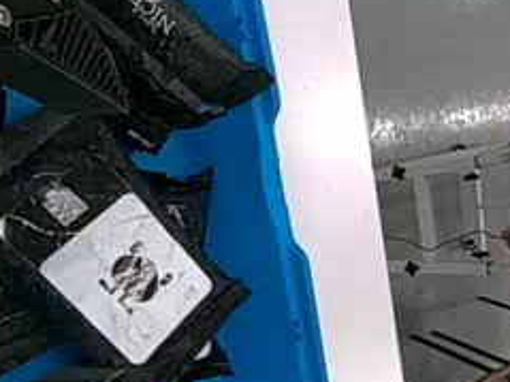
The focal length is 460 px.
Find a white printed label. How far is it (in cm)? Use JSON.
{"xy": [122, 269], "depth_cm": 21.2}
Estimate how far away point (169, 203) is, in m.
0.278
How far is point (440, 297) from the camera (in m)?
2.108
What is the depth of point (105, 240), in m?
0.208
